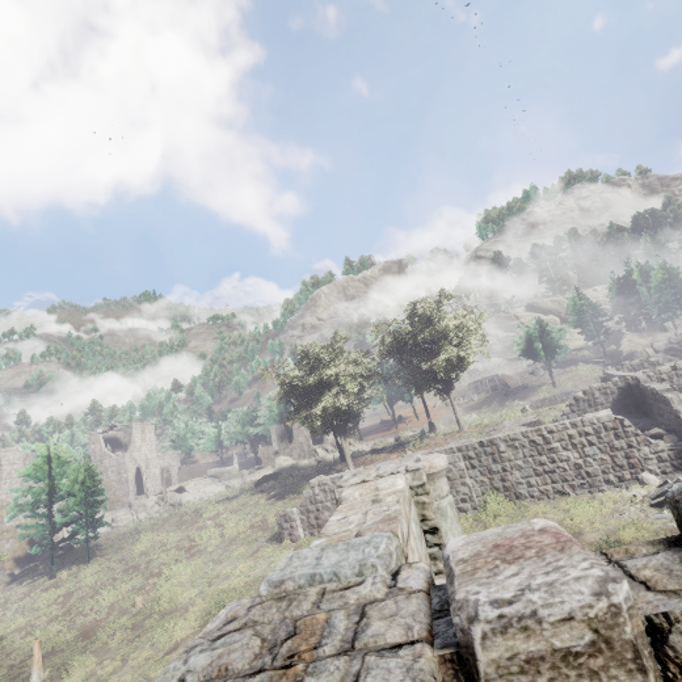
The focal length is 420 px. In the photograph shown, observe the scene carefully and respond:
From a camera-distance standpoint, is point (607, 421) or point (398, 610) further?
point (607, 421)

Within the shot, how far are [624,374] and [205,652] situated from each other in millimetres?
33255

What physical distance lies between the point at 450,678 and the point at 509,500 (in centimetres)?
2003

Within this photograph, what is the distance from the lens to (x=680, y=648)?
4.83 feet

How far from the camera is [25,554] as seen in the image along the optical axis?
3768 cm

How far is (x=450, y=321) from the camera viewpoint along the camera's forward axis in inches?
1152

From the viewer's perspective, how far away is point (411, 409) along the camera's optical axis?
75.8 metres

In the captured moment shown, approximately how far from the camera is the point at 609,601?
57.9 inches

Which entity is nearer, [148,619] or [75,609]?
[148,619]

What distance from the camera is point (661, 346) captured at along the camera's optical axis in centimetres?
5035

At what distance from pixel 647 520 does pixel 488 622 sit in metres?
17.7

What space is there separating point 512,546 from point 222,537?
98.8 ft

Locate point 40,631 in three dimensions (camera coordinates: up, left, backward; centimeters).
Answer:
(-1500, 1551, -2164)

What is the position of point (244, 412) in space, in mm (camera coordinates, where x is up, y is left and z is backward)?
(-13485, 18004, -78044)

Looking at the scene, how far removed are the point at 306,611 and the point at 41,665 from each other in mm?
15276

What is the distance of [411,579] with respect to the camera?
2275 mm

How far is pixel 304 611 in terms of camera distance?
2223mm

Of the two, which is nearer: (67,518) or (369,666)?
(369,666)

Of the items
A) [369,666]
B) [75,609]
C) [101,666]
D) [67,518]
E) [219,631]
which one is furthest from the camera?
[67,518]

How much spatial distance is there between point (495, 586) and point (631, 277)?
7557 cm

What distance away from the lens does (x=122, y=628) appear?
20.0 meters

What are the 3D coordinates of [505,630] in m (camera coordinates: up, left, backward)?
(-1.02, -0.58, -1.51)

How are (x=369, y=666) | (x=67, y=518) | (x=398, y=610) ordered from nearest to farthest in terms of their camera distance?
(x=369, y=666)
(x=398, y=610)
(x=67, y=518)
